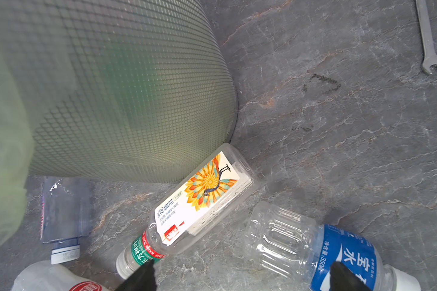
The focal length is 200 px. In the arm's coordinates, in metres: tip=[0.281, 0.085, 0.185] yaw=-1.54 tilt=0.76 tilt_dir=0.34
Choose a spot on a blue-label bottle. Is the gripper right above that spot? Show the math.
Blue-label bottle: pixel (325, 252)
Where the gripper would land: (270, 241)
Error right in the image ≈ 0.050 m
Error up in the image ≈ -0.009 m
Image right, in the arm's axes = (cos(yaw), sin(yaw)) = (cos(-1.54), sin(-1.54)) = (0.031, -1.000)
Image up, in the arm's axes = (-sin(yaw), cos(yaw)) = (1.000, 0.031)
Move = error right × image right + error up × image up = 0.050 × (0.031, -1.000) + (-0.009) × (1.000, 0.031) = (-0.007, -0.050) m
Target = tip + move = (0.281, 0.085) + (-0.007, -0.050) = (0.274, 0.035) m
Distance to move = √((-0.007)² + (-0.050)²) = 0.050 m
Lined up (within 0.02 m)? 0.050 ≥ 0.02, so no
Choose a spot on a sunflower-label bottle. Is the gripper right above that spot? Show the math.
Sunflower-label bottle: pixel (200, 199)
Where the gripper would land: (270, 241)
Error right in the image ≈ -0.076 m
Error up in the image ≈ 0.038 m
Image right, in the arm's axes = (cos(yaw), sin(yaw)) = (cos(-1.54), sin(-1.54)) = (0.031, -1.000)
Image up, in the arm's axes = (-sin(yaw), cos(yaw)) = (1.000, 0.031)
Move = error right × image right + error up × image up = -0.076 × (0.031, -1.000) + 0.038 × (1.000, 0.031) = (0.036, 0.077) m
Target = tip + move = (0.281, 0.085) + (0.036, 0.077) = (0.317, 0.162) m
Distance to move = √(0.036² + 0.077²) = 0.085 m
Lined up (within 0.02 m)? 0.085 ≥ 0.02, so no
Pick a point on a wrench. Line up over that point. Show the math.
Wrench: pixel (425, 30)
Where the gripper would land: (270, 241)
Error right in the image ≈ 0.200 m
Error up in the image ≈ 0.237 m
Image right, in the arm's axes = (cos(yaw), sin(yaw)) = (cos(-1.54), sin(-1.54)) = (0.031, -1.000)
Image up, in the arm's axes = (-sin(yaw), cos(yaw)) = (1.000, 0.031)
Move = error right × image right + error up × image up = 0.200 × (0.031, -1.000) + 0.237 × (1.000, 0.031) = (0.243, -0.193) m
Target = tip + move = (0.281, 0.085) + (0.243, -0.193) = (0.524, -0.108) m
Distance to move = √(0.243² + (-0.193)²) = 0.310 m
Already lined up (within 0.02 m)? 0.310 ≥ 0.02, so no
